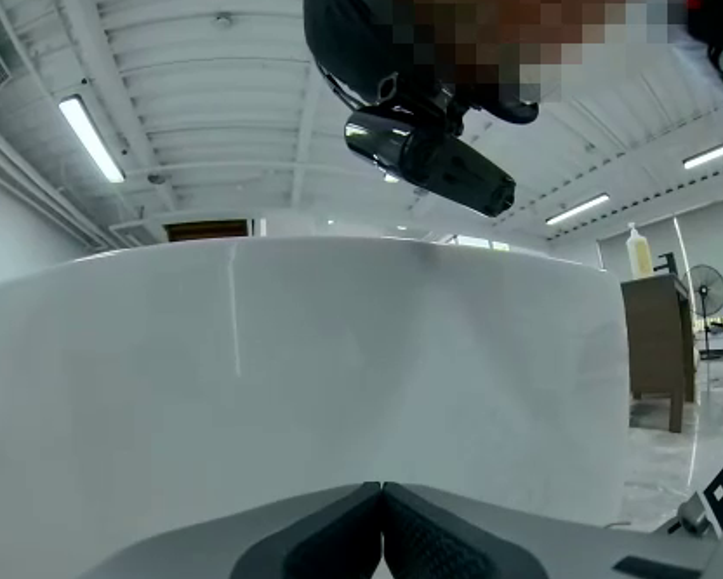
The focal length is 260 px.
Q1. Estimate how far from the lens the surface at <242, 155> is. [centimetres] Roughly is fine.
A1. Roughly 293 centimetres from the viewpoint.

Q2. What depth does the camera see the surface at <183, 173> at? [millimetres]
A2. Approximately 2974 millimetres.

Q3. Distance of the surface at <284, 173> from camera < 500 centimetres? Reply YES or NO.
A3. YES

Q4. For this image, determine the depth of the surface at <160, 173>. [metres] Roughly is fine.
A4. Depth: 2.78 metres.

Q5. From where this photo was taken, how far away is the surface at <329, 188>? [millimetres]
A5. Estimated at 3813 millimetres.

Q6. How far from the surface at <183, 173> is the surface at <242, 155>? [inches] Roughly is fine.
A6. Roughly 32 inches.

